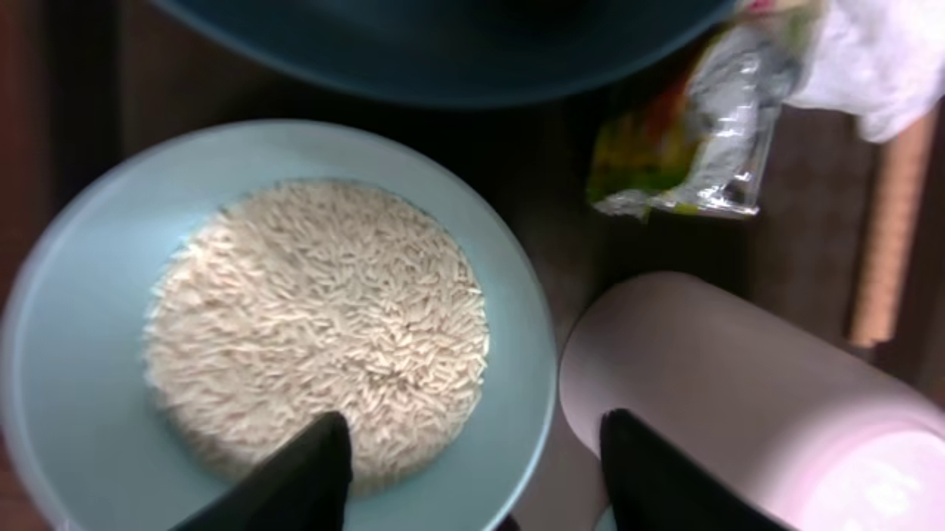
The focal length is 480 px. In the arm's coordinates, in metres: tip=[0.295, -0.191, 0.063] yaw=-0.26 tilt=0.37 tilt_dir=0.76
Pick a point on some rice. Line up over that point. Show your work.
Rice: pixel (316, 317)
Where the gripper would land: (439, 355)
Gap right in the image ~ -0.035 m
Gap up in the image ~ 0.011 m
Image right, in the arm's axes = (cos(yaw), sin(yaw)) = (cos(-0.26), sin(-0.26)) = (0.966, -0.257)
Image up, in the arm's axes = (-sin(yaw), cos(yaw)) = (0.257, 0.966)
Move = gap right * image right + gap up * image up = -0.035 * (0.966, -0.257) + 0.011 * (0.257, 0.966) = (-0.031, 0.020) m
New position = tip + move = (0.295, -0.191) + (-0.031, 0.020) = (0.264, -0.171) m
Distance to move = sqrt((-0.031)**2 + 0.020**2) = 0.037 m
Lined up before the move (within 0.02 m)? 0.037 >= 0.02, so no
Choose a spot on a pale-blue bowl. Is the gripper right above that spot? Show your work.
Pale-blue bowl: pixel (110, 471)
Where the gripper would land: (439, 355)
Gap right in the image ~ -0.084 m
Gap up in the image ~ -0.021 m
Image right, in the arm's axes = (cos(yaw), sin(yaw)) = (cos(-0.26), sin(-0.26)) = (0.966, -0.257)
Image up, in the arm's axes = (-sin(yaw), cos(yaw)) = (0.257, 0.966)
Move = gap right * image right + gap up * image up = -0.084 * (0.966, -0.257) + (-0.021) * (0.257, 0.966) = (-0.087, 0.001) m
New position = tip + move = (0.295, -0.191) + (-0.087, 0.001) = (0.208, -0.190) m
Distance to move = sqrt((-0.087)**2 + 0.001**2) = 0.087 m
Lined up (within 0.02 m)? 0.087 >= 0.02, so no
